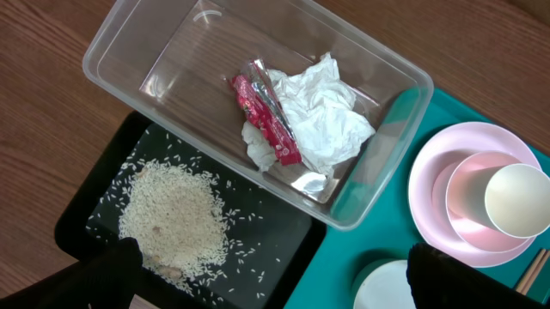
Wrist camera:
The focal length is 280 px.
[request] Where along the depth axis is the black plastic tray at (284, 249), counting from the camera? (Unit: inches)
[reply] 14.2in
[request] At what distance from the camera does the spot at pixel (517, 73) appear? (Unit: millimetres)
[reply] 399mm
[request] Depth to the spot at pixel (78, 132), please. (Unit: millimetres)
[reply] 356mm
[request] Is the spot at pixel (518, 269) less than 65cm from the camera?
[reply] yes
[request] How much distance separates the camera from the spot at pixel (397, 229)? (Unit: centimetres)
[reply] 37.2cm
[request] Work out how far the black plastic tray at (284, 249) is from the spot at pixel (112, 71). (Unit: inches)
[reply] 11.4in
